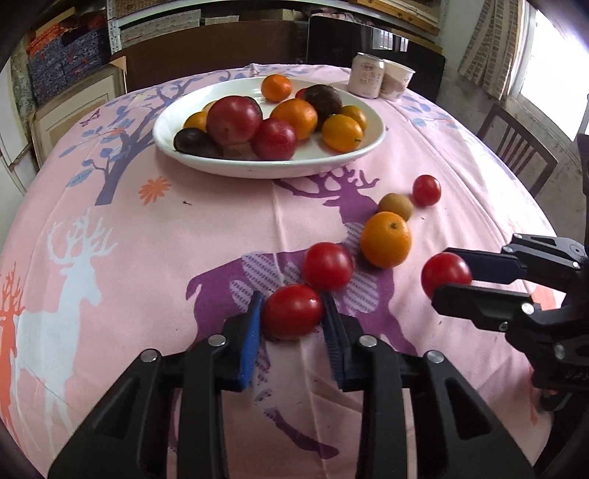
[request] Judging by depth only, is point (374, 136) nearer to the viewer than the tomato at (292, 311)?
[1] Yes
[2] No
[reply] 2
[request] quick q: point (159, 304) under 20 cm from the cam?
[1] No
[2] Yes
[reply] 2
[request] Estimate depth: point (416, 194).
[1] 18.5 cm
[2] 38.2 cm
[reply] 1
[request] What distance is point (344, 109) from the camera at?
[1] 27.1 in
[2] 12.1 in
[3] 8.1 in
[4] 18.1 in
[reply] 3
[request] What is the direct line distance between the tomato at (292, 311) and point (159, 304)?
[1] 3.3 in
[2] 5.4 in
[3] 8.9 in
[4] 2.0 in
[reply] 1
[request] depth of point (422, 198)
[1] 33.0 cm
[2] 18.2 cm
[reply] 2
